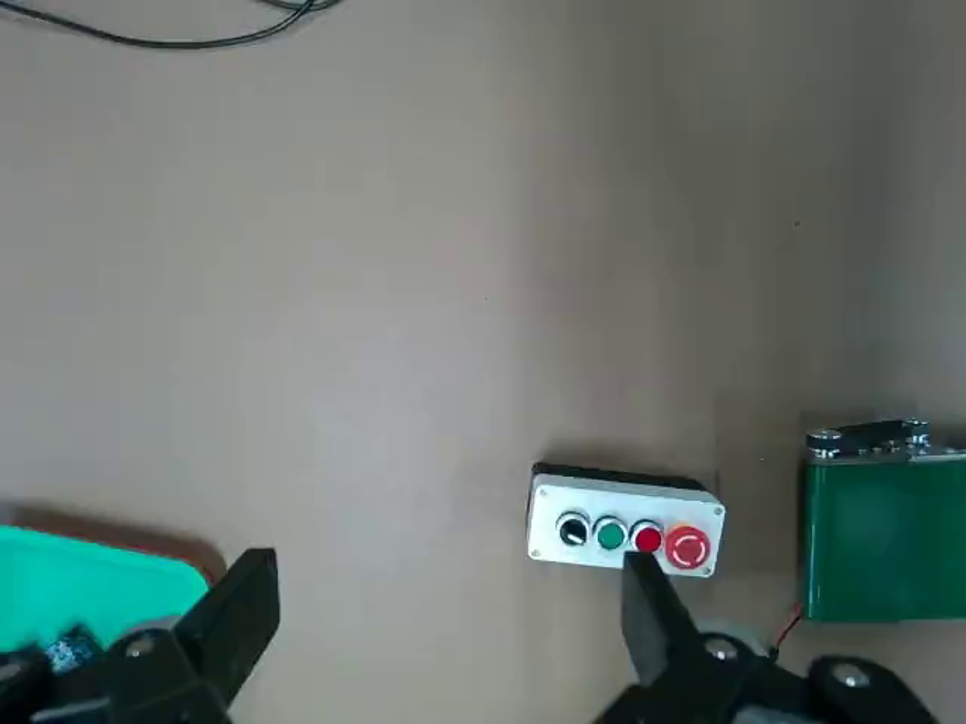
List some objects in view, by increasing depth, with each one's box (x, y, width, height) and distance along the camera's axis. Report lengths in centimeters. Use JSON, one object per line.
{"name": "green metal box", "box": [801, 419, 165, 202], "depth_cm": 52.1}
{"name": "turquoise plastic tray", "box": [0, 525, 208, 127], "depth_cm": 59.6}

